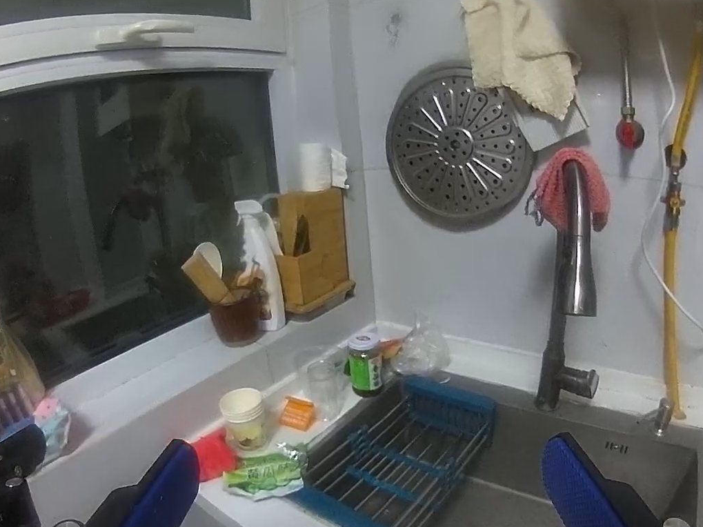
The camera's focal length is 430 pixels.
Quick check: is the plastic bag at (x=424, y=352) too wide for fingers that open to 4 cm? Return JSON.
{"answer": true}
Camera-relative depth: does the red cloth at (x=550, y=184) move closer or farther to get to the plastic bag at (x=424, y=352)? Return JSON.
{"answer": "farther"}
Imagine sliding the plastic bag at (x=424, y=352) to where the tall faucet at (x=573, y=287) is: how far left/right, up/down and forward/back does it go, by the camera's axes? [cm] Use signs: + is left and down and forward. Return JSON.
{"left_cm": -12.2, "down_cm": -10.3, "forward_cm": -42.0}
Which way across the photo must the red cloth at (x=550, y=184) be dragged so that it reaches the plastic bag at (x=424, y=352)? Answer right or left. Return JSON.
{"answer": "left"}
